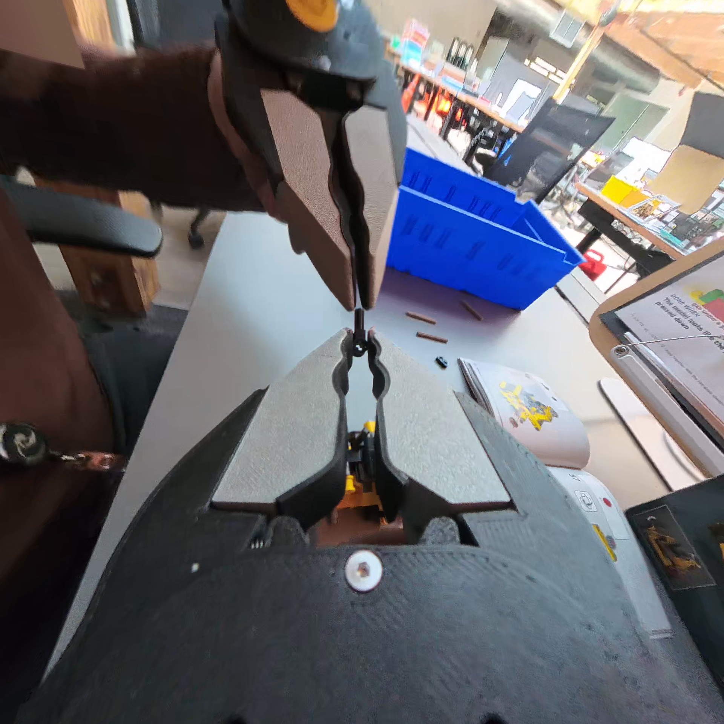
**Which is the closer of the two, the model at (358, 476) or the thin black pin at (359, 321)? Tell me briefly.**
The thin black pin is nearer.

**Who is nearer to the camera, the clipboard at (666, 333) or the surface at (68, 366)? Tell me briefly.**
The surface at (68, 366) is nearer the lens.

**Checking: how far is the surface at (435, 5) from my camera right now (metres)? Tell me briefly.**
I'd estimate 4.767 m.

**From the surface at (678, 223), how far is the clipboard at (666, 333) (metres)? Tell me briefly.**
It's about 1.987 m.

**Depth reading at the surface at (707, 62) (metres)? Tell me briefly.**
It's about 4.554 m away.

